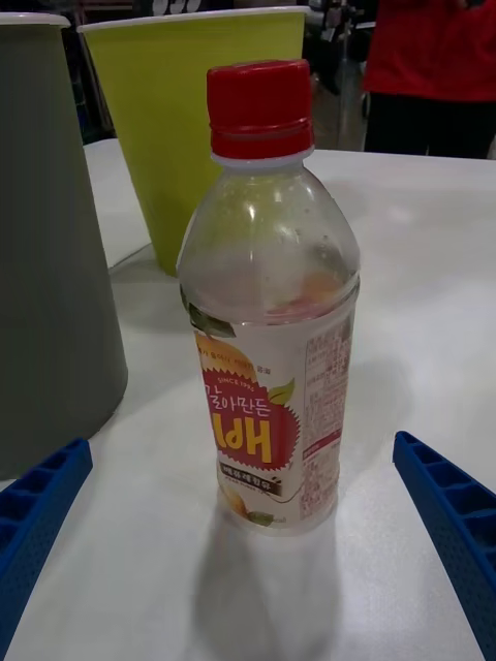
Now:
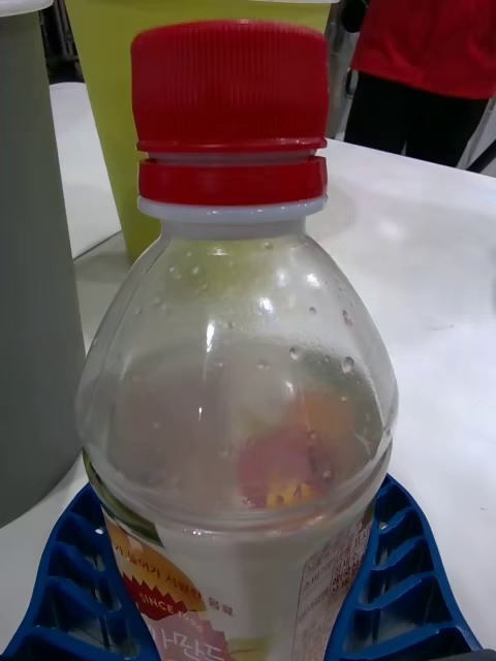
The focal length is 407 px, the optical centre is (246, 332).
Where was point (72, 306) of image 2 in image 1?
[95, 267]
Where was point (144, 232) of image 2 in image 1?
[164, 233]
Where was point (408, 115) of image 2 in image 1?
[424, 124]
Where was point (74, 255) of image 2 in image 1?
[109, 266]
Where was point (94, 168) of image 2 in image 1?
[126, 199]
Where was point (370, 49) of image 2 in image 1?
[377, 70]
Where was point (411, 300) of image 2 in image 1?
[419, 269]
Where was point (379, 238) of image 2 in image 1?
[388, 223]
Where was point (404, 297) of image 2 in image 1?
[412, 269]
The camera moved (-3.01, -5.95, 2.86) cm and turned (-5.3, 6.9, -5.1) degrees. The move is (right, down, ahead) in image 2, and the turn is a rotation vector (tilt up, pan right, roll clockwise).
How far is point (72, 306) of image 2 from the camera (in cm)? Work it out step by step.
Same point in image 1: (95, 267)
Lens distortion: small
Corrected for the turn = (95, 267) rotated by (5.3, -6.9, 5.1) degrees = (41, 206)
Shift in y = 206 − 306 = -100 px
Pixels from centre = 206 − 332 = -126 px
Depth = (focal length × move down − pixels from centre × move ahead) ÷ shift = (407 × (-5.95) − (-126) × 2.86) ÷ (-100) = (-2421.65 − (-360.36)) ÷ (-100) = -2061.29 ÷ (-100) = 20.6 cm
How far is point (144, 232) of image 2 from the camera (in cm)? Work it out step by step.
Same point in image 1: (164, 233)
Lens distortion: small
Corrected for the turn = (164, 233) rotated by (5.3, -6.9, 5.1) degrees = (120, 179)
Shift in y = 179 − 232 = -53 px
Pixels from centre = 179 − 332 = -153 px
Depth = (focal length × move down − pixels from centre × move ahead) ÷ shift = (407 × (-5.95) − (-153) × 2.86) ÷ (-53) = (-2421.65 − (-437.58)) ÷ (-53) = -1984.07 ÷ (-53) = 37.4 cm
